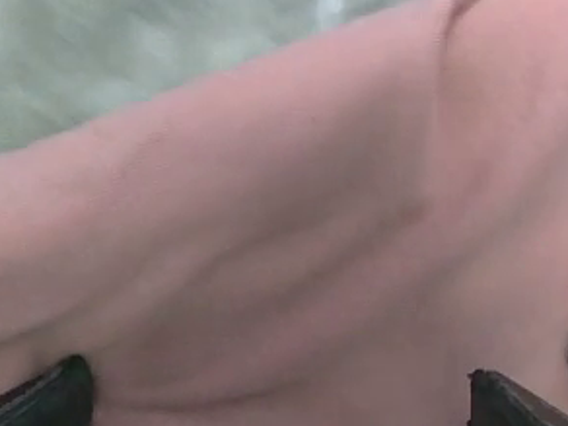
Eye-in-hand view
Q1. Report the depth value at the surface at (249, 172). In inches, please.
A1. 5.8

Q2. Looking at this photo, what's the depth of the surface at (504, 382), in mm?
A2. 131

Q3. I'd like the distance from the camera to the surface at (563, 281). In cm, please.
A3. 18.0

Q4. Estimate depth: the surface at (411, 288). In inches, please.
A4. 6.6

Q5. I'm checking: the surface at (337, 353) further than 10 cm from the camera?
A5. yes

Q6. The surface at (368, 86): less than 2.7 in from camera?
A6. no

